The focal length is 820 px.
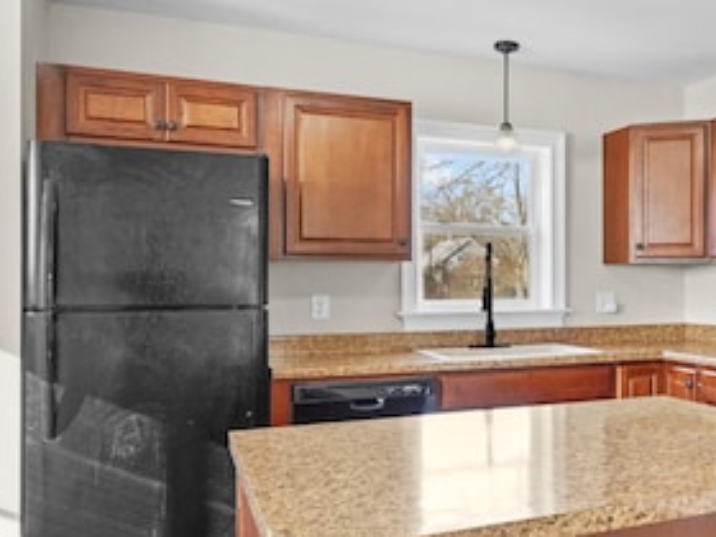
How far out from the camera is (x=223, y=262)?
3.15 metres

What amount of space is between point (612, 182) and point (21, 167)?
2.75 m

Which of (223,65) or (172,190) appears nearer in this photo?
(172,190)

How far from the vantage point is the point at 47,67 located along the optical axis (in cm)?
346

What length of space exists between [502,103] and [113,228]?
212cm

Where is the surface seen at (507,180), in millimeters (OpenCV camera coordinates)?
(811, -476, 4339)

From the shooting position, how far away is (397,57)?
163 inches

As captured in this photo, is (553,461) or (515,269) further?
(515,269)

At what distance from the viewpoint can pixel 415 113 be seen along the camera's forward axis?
4.14m

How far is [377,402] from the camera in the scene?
332 cm

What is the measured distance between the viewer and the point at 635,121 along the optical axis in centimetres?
449

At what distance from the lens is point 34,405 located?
120 inches

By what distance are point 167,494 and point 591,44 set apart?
2713 millimetres

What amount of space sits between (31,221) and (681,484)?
8.27 ft

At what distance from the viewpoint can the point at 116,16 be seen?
12.5 feet

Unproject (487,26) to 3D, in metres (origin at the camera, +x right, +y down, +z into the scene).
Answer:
(0.59, -1.10, 3.69)

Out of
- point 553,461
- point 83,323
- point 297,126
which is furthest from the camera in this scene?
point 297,126

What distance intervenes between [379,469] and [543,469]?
280mm

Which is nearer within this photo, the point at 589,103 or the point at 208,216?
the point at 208,216

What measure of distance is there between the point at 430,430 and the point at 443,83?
279cm

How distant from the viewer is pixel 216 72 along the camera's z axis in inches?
154

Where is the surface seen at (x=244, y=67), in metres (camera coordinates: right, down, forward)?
(-0.49, -0.92, 3.95)

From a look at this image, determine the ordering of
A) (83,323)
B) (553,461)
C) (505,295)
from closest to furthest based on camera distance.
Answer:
(553,461)
(83,323)
(505,295)
